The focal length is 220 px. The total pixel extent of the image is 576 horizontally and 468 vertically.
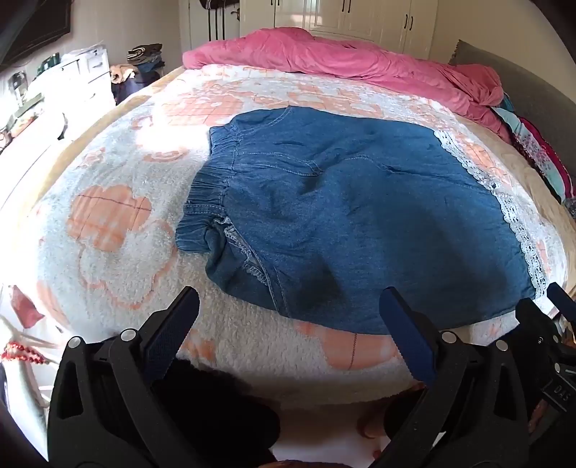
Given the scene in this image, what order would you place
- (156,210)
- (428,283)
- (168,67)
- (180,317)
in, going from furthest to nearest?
(168,67), (156,210), (428,283), (180,317)

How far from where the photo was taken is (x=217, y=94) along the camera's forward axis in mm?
442

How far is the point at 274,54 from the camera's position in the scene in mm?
628

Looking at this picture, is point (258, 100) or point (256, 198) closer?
point (256, 198)

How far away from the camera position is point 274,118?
295 millimetres

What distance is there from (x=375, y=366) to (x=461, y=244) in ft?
0.525

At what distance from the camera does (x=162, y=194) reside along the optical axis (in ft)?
0.707

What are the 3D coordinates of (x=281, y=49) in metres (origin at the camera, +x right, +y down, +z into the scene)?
(-0.023, -0.661, 0.617)

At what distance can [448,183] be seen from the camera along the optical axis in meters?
0.257

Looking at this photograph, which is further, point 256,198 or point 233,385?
point 256,198

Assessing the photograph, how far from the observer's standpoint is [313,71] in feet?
2.215

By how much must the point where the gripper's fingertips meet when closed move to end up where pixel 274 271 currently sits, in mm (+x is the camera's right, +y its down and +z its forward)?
(-9, -6, 19)

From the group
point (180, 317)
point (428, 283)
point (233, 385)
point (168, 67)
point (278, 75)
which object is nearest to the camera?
point (180, 317)

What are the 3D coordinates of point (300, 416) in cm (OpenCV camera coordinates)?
(1.0, 14.3, 12.4)

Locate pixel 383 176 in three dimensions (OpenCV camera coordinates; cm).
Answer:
(11.3, -6.2, 23.8)

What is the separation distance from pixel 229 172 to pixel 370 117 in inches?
14.10

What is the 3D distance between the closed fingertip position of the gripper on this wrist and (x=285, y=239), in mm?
42

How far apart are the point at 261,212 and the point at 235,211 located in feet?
0.066

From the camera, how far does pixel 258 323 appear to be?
0.154 meters

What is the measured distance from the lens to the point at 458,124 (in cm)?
52.0

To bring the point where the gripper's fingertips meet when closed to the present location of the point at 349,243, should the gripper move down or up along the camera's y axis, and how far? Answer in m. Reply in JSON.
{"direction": "up", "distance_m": 0.023}

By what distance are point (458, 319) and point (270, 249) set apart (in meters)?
0.182

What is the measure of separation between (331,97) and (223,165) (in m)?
0.403

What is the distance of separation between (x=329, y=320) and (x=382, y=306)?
0.185 ft

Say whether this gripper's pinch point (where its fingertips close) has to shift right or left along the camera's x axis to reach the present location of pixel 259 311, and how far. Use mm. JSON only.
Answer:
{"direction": "left", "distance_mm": 21}

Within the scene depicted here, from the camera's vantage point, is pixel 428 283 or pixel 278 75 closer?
pixel 428 283

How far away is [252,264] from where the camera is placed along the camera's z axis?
0.155 meters
